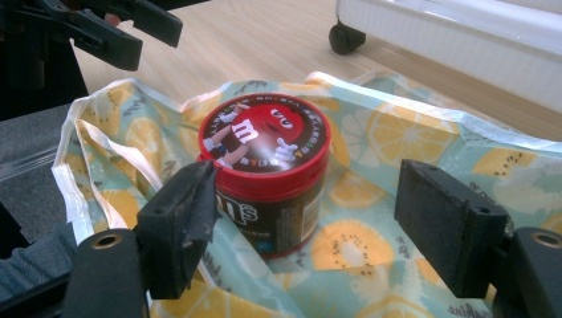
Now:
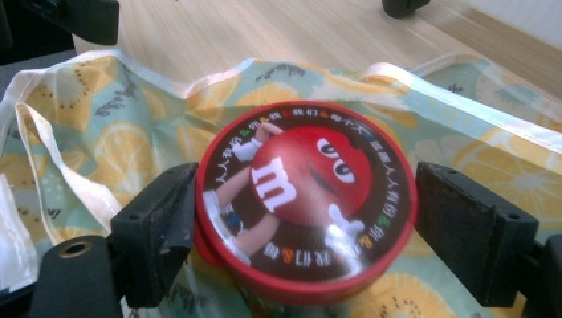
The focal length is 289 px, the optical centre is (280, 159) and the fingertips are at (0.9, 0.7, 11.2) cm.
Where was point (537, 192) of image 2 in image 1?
[418, 141]
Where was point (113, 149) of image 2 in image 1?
[136, 131]
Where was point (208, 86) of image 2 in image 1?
[199, 103]
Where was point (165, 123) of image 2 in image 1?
[168, 127]
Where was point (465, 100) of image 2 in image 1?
[368, 89]
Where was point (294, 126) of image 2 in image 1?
[257, 105]
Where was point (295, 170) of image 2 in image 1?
[257, 124]
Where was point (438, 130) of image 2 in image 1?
[351, 107]
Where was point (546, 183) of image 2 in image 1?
[420, 133]
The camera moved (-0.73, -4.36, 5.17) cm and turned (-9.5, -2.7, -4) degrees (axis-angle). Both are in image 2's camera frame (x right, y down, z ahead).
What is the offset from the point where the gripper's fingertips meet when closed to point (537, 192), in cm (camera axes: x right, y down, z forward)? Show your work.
In image 1: (418, 141)
Lens distortion: small
Corrected for the turn = (418, 141) rotated by (9.5, 2.7, 4) degrees = (441, 102)
Shift in x = 441 - 537 = -96 px
Pixels from centre = 441 - 280 = 161 px
Depth = (focal length × move right - pixels from centre × move ahead) / shift = (289 × (-0.73) - 161 × 5.17) / (-96) = (-210.97 - 832.37) / (-96) = -1043.34 / (-96) = 10.9 cm
Right of the camera = (x - centre x) × depth / focal length = (537 - 280) × 10.9 / 289 = 9.7 cm
Down from the camera = (y - centre y) × depth / focal length = (192 - 159) × 10.9 / 289 = 1.2 cm
Offset = (right, down, depth) - fingertips = (9.7, 1.2, 10.9) - (0.9, 0.7, 11.2) = (8.8, 0.5, -0.3) cm
Would closing now pinch that exact spot? no
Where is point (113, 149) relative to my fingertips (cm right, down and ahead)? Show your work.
In image 1: (136, 131)
Lens distortion: small
Corrected for the turn = (136, 131) rotated by (9.5, 2.7, 4) degrees = (152, 73)
Shift in y = 73 - 149 = -76 px
Pixels from centre = 73 - 159 = -86 px
Depth = (focal length × move down - pixels from centre × move ahead) / shift = (289 × (-4.36) - (-86) × 5.17) / (-76) = (-1260.04 - (-444.62)) / (-76) = -815.42 / (-76) = 10.7 cm
Right of the camera = (x - centre x) × depth / focal length = (113 - 280) × 10.7 / 289 = -6.2 cm
Down from the camera = (y - centre y) × depth / focal length = (149 - 159) × 10.7 / 289 = -0.4 cm
Offset = (right, down, depth) - fingertips = (-6.2, -0.4, 10.7) - (0.9, 0.7, 11.2) = (-7.1, -1.1, -0.5) cm
Would closing now pinch that exact spot? no
